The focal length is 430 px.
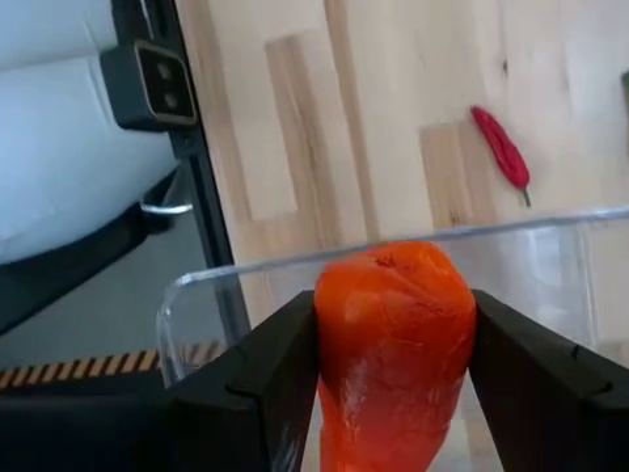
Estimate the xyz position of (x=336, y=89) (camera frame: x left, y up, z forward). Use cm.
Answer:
(-1.4, 9.2, 27.0)

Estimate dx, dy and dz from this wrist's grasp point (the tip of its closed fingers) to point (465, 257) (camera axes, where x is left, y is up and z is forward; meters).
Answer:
(-0.077, 0.005, 0.157)

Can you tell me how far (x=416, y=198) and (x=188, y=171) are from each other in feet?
0.52

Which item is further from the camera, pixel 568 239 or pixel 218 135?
pixel 218 135

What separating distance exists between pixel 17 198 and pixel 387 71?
481 millimetres

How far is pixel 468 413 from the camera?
0.28m

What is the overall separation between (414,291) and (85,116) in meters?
0.52

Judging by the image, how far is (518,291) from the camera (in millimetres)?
259

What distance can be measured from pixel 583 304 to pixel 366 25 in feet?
0.72

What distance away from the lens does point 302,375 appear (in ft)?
0.27

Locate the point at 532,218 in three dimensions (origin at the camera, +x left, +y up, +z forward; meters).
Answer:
(-0.133, 0.011, 0.250)

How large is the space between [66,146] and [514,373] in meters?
0.56

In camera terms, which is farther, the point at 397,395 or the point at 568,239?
the point at 568,239

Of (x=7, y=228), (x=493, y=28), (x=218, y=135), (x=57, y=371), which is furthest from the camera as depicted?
(x=57, y=371)

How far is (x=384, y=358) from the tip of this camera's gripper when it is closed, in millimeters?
21

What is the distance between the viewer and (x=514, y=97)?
0.795ft

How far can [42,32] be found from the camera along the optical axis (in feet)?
1.68

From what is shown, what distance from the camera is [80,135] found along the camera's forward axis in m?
0.51

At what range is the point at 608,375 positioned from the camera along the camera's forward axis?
60 mm

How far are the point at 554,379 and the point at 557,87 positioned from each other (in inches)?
9.03

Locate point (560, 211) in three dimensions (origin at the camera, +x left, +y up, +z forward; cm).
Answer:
(-14.8, 1.5, 24.5)

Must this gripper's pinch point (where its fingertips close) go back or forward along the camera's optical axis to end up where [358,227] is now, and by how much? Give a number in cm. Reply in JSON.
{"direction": "forward", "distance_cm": 17.3}

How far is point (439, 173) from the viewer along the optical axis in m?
0.26

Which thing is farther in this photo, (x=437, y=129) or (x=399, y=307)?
(x=437, y=129)

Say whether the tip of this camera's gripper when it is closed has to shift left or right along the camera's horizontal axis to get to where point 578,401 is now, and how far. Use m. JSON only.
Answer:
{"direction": "right", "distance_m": 0.017}

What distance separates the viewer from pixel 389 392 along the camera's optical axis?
91mm

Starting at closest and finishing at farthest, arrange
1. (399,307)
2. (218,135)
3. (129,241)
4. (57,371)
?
(399,307) < (218,135) < (129,241) < (57,371)
